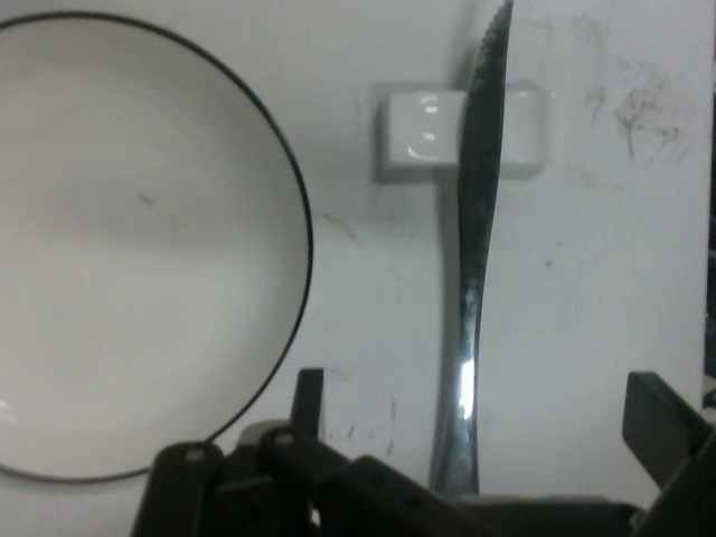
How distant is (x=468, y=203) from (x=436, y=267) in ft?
0.104

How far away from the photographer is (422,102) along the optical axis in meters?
0.279

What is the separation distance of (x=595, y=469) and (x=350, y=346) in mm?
124

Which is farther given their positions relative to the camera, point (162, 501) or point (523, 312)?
point (523, 312)

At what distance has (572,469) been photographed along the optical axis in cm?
30.7

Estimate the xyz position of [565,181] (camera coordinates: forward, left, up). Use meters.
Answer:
(0.301, -0.092, 0.038)

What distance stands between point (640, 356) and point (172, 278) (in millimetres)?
210

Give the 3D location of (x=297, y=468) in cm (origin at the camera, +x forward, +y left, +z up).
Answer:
(11.7, 1.1, -3.5)

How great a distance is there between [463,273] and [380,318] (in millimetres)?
41

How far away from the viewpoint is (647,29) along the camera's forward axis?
30.2 cm

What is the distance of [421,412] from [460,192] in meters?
0.099

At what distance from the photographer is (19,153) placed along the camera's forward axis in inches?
11.14

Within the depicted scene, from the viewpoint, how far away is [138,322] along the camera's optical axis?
0.290 metres

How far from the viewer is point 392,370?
11.82 inches

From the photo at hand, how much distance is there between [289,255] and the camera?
0.950ft

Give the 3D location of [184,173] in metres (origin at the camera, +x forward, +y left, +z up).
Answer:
(0.289, 0.074, 0.040)

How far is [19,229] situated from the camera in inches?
11.22

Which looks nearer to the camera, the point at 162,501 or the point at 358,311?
the point at 162,501

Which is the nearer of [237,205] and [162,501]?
[162,501]

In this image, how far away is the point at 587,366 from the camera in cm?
30.5

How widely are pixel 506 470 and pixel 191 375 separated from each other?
14.5cm
